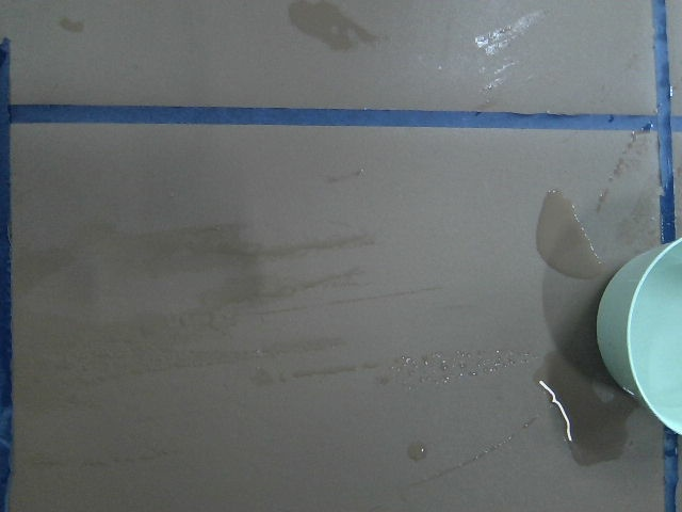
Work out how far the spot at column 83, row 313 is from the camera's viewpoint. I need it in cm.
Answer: 27.0 cm or so.
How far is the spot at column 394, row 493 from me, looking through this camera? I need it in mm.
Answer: It's roughly 292 mm from the lens.
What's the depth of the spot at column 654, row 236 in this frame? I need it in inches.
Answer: 12.4 in, roughly.
